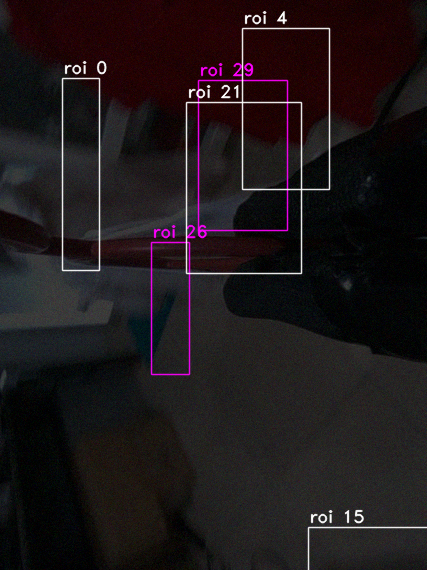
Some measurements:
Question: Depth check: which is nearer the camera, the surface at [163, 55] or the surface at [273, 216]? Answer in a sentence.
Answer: The closer one is the surface at [273, 216].

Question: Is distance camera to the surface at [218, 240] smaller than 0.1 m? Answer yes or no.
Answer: yes

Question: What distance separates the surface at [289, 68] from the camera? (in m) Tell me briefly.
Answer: Roughly 0.566 m from the viewpoint.

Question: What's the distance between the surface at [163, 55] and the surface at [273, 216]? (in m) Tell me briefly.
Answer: Close to 0.556 m.

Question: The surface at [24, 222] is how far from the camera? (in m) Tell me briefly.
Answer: About 0.094 m.

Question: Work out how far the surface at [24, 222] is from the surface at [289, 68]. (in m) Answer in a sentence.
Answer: They're about 0.598 m apart.

